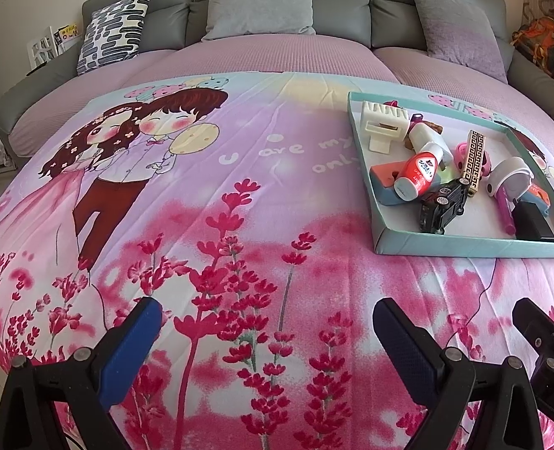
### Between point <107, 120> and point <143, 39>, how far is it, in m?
0.886

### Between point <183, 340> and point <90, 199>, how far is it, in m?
0.200

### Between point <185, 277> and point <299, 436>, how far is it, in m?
0.128

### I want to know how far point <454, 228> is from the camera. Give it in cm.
19.0

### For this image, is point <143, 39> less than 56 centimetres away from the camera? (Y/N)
N

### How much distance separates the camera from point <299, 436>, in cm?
10.1

